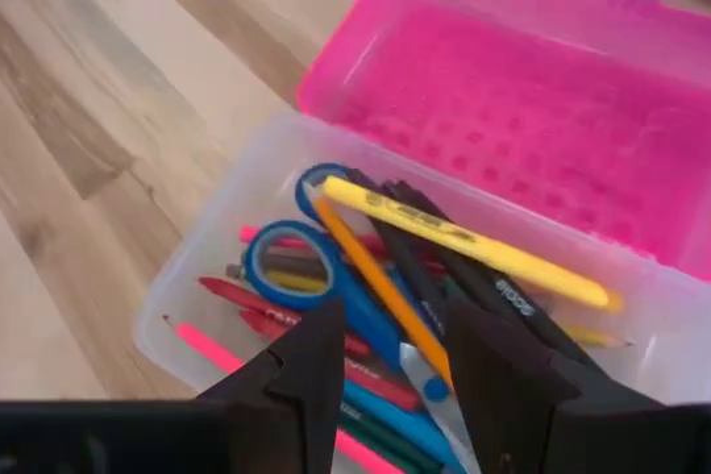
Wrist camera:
Which direction, left or right, would the yellow marker at pixel (461, 237) need to go to end up on the other side of the blue-handled scissors at pixel (289, 250) as seen by the camera?
Answer:
Left.
Asked to hand over the left-hand one of the two as seen in the picture, which would you give, the yellow marker at pixel (461, 237) or the blue-handled scissors at pixel (289, 250)?
Answer:
The blue-handled scissors.
